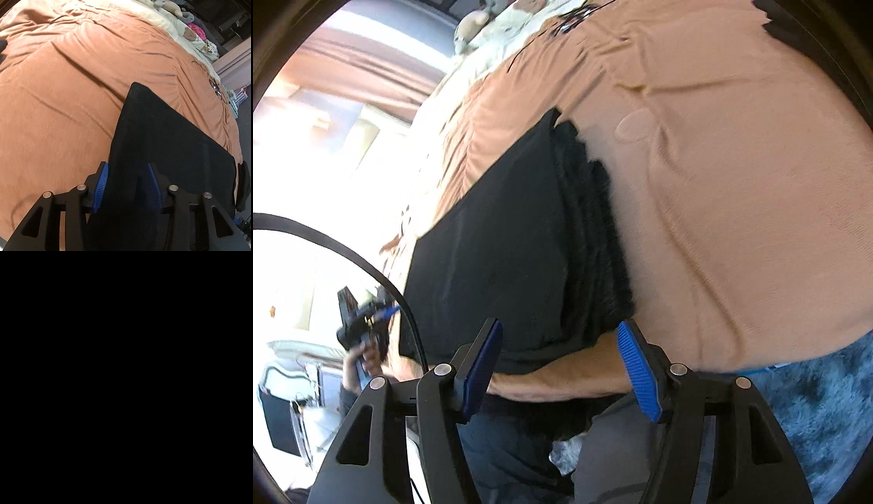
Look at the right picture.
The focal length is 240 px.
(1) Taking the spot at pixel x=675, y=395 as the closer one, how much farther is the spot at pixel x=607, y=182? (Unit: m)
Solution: 0.185 m
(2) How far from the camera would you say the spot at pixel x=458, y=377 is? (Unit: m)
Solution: 0.073 m
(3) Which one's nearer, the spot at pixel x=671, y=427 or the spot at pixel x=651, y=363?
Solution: the spot at pixel x=671, y=427
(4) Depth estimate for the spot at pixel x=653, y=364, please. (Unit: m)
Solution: 0.079 m
